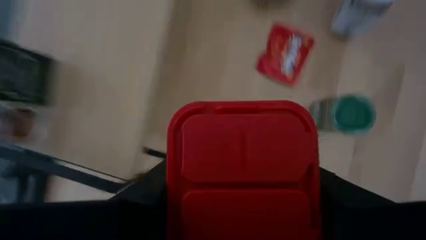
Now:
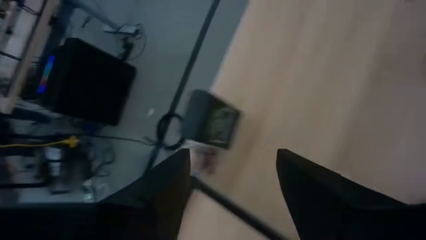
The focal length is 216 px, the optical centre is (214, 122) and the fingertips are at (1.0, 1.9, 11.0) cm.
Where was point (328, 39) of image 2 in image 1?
out of view
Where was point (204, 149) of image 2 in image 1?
[7, 111]
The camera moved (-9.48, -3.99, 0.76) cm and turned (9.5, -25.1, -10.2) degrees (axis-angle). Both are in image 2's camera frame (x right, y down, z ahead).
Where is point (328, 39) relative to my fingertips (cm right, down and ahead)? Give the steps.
Match in image 1: out of view, so can't triangulate
Depth by eye ≈ 25.8 cm
Right of the camera ≈ 13.8 cm
Down from the camera ≈ -9.9 cm
From the fingertips = (right, down, depth) − fingertips = (13.8, -9.9, 25.8) − (1.0, 1.9, 11.0) = (12.8, -11.8, 14.8) cm
Would closing now pinch that exact spot? no
